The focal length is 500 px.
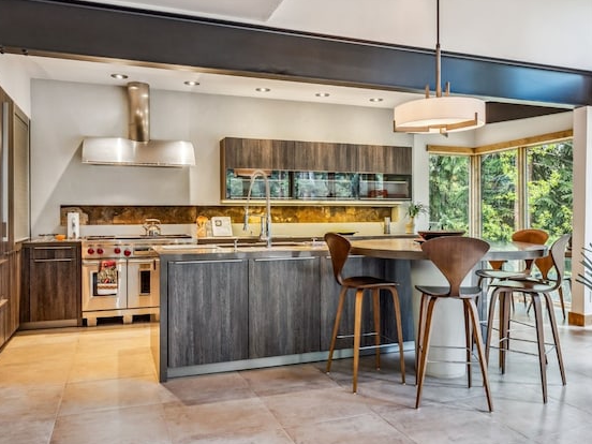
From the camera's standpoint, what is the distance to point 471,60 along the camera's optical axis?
4.66m

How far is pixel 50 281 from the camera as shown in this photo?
5.31 meters

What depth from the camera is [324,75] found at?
4.15 m

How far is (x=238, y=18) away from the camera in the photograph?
3.88m

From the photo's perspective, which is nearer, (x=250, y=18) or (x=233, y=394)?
(x=233, y=394)

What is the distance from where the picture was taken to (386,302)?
4072 mm

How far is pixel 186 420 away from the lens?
2837 millimetres

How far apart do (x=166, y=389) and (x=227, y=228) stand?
331 centimetres

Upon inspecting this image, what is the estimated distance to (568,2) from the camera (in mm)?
5122

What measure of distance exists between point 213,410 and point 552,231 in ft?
17.4

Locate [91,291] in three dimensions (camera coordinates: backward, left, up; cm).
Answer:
(-543, 222, -75)

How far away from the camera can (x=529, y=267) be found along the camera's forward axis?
13.5 feet

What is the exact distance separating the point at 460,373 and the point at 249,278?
5.49ft

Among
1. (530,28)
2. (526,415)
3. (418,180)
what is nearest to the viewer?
(526,415)

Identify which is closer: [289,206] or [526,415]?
[526,415]

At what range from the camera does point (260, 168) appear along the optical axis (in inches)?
250

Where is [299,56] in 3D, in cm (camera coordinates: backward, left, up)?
(-409, -3, 137)

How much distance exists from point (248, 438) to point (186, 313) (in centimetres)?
122

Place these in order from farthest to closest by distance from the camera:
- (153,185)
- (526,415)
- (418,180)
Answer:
(418,180) > (153,185) > (526,415)

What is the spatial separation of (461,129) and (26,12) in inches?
126

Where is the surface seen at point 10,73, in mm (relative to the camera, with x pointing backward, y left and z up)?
(-4693, 2682, 1394)

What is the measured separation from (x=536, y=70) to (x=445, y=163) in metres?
2.78

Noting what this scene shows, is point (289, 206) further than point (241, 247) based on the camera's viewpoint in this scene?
Yes
